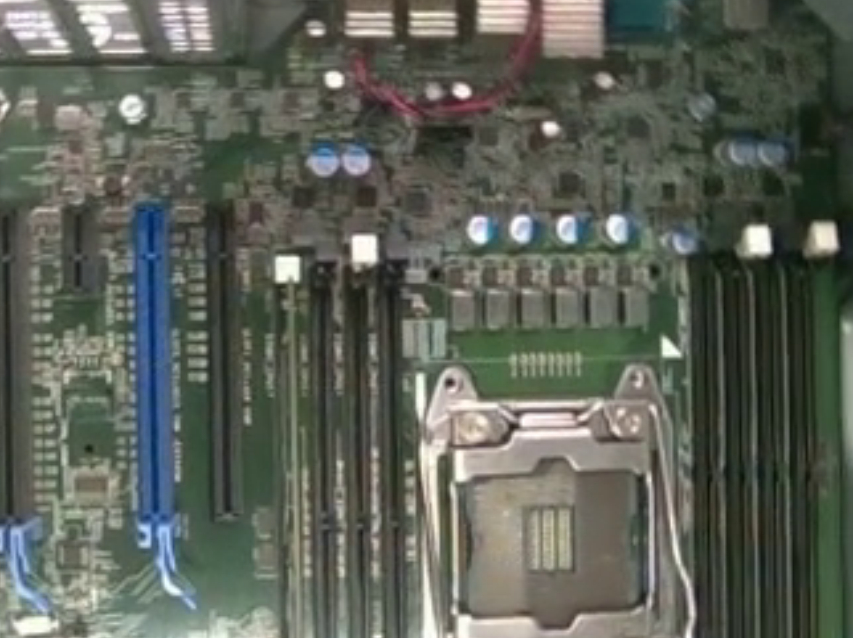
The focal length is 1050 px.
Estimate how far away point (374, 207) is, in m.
0.31
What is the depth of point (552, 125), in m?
0.30
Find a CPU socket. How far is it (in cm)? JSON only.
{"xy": [557, 581], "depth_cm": 30.8}
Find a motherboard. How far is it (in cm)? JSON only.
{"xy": [181, 382], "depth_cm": 30.7}
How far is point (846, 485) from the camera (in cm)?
31.5
